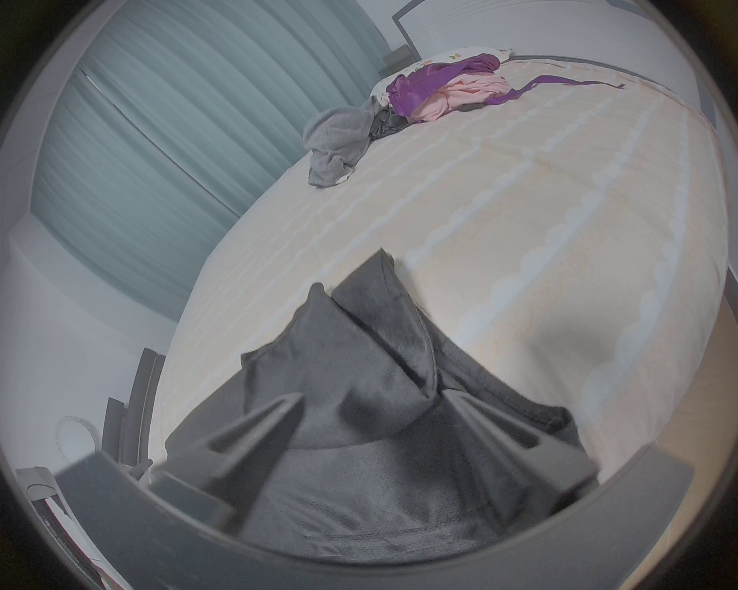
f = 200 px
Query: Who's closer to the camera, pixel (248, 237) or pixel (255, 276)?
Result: pixel (255, 276)
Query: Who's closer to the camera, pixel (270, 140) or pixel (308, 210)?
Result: pixel (308, 210)
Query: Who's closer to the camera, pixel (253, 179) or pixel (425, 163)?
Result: pixel (425, 163)
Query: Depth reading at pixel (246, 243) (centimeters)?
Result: 54.9
